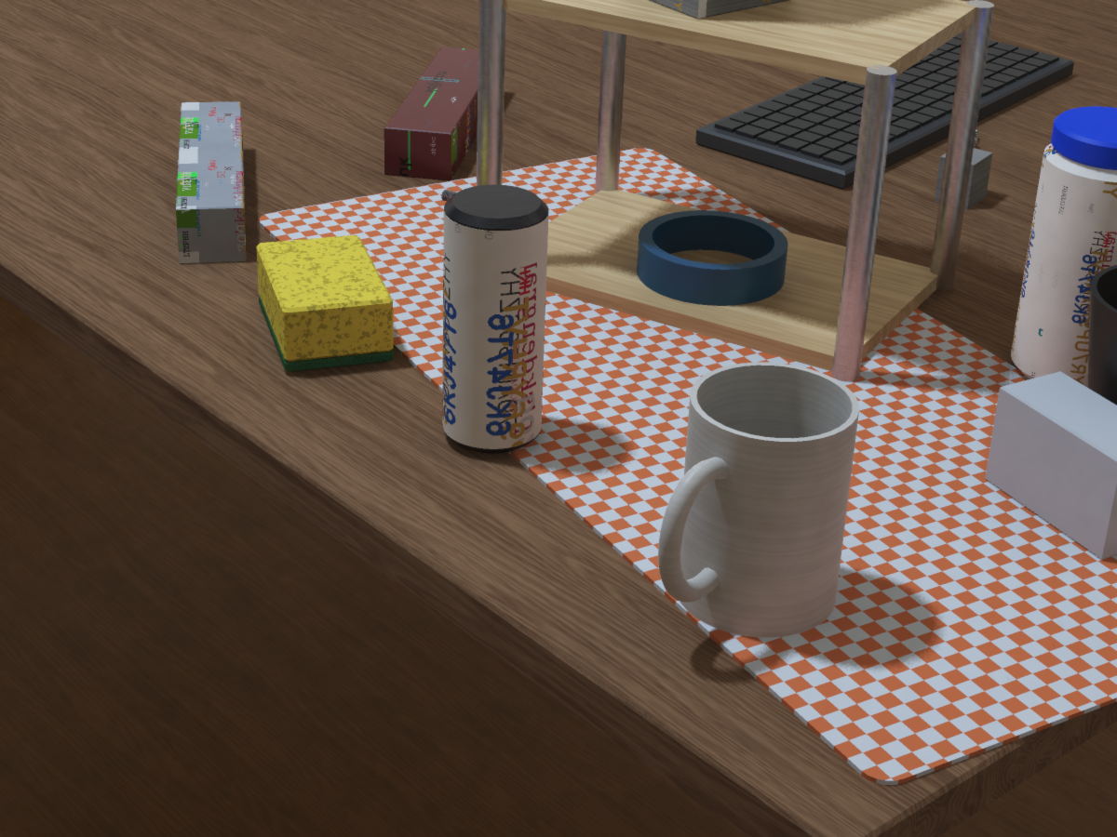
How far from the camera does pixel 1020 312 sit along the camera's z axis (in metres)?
1.112

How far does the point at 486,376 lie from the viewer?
996 millimetres

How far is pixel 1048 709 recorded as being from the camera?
842mm

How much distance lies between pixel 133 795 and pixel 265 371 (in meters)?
1.016

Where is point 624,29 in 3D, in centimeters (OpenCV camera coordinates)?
(3.7, -22.1, 110.1)

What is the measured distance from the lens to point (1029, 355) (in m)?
1.107

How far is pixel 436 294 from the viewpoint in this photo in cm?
119.4

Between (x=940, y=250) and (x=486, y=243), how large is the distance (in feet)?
1.230

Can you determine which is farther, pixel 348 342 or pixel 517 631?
pixel 348 342

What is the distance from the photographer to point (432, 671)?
219.3cm

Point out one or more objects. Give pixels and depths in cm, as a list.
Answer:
- keyboard (831,112): 147.2 cm
- sponge (324,303): 108.5 cm

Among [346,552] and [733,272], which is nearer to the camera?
[733,272]

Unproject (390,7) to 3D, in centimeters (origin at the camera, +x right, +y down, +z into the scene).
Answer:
(-15.0, -36.6, 172.6)

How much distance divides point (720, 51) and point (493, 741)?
1.164 meters

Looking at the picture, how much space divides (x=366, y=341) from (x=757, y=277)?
24.3 centimetres

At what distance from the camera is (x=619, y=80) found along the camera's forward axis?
1291 mm

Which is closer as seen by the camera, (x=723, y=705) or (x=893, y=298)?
(x=723, y=705)

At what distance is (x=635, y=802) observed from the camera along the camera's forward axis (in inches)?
78.99
